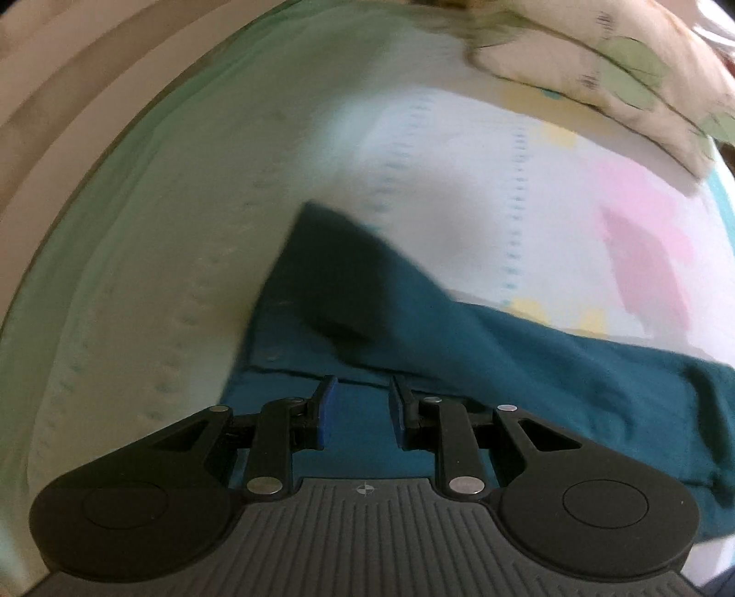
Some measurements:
1. What is the distance between the camera and the point at (400, 151)? (Unit: centimeters) Leave out the unit.
38
2. Range to the teal pants located at (528, 363)? (Unit: centimeters) Leave out the unit.
27
3. Determine the distance from the point at (293, 165) to the point at (225, 433). (Unit: centimeters) Leave out the unit.
35
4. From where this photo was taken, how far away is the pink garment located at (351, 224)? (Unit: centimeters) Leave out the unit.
Not found
5. Where in the image do you see the pillow, and how far from the camera (in centimeters)?
(611, 78), 38 centimeters
6. I need the actual distance from the bedsheet located at (152, 257) to the point at (573, 194), not the on-screen one. (Unit: centimeters) Leave out the unit.
51
